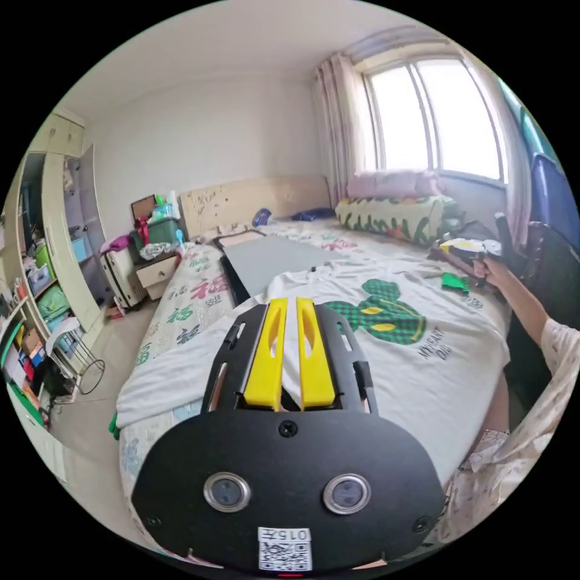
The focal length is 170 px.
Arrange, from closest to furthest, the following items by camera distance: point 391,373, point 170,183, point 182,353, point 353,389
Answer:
point 353,389 → point 391,373 → point 182,353 → point 170,183

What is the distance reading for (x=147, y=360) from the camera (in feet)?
1.278

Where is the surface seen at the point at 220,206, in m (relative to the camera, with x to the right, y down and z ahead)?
(-1.030, -1.270, 2.094)

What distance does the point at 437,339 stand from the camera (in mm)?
322

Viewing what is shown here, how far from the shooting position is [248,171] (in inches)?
81.55

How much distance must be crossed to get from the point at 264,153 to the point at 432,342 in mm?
2958

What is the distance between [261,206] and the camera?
2352 millimetres

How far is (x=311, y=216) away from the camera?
2246 mm

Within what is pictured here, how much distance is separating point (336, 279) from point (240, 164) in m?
2.482

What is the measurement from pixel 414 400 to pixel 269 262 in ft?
2.854

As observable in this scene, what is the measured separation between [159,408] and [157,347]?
26.2 centimetres

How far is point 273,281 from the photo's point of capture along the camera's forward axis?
66.9cm

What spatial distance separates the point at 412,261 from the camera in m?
0.778

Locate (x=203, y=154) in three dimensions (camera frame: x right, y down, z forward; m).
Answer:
(-1.259, -1.990, 1.688)

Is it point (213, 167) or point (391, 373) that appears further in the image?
point (213, 167)

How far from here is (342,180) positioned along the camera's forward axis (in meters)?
2.092

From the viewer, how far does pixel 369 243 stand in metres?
1.105

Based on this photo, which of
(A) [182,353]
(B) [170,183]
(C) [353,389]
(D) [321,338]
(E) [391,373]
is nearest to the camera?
(C) [353,389]

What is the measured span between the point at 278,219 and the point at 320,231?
1243 millimetres

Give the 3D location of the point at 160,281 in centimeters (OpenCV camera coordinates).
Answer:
(-154.1, -16.6, 161.0)

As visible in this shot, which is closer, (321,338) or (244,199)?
(321,338)

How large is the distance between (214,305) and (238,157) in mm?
2477

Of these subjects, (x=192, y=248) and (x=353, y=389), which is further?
(x=192, y=248)
